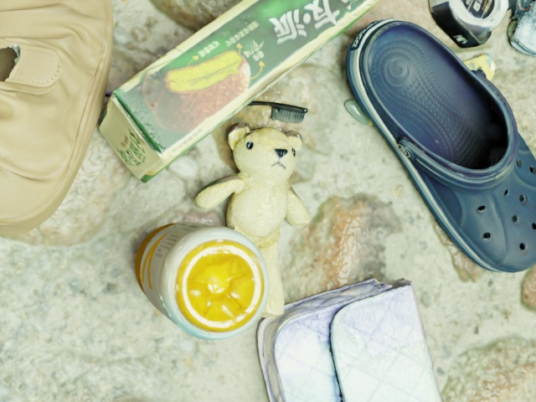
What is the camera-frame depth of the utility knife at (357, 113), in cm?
68.9
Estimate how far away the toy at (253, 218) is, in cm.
61.6
